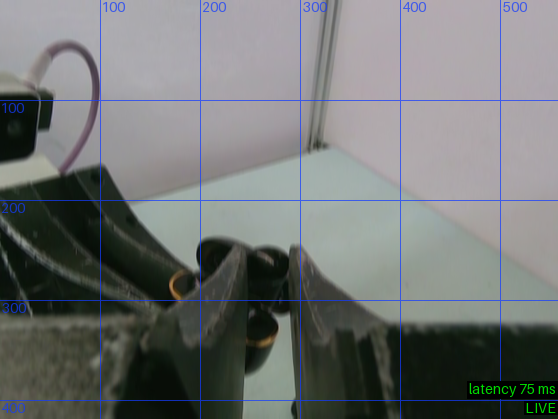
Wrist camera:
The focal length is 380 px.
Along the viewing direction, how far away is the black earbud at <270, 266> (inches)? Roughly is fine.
6 inches
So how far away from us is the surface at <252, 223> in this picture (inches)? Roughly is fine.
28 inches
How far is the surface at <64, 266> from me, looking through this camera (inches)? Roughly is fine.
6 inches
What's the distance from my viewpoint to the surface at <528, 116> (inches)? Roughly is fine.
23 inches
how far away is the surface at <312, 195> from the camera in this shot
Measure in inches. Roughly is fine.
32 inches
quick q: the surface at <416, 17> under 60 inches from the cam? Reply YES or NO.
YES
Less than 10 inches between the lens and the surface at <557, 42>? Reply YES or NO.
NO
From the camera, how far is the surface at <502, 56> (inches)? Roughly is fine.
23 inches
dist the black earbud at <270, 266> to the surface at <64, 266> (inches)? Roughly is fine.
4 inches
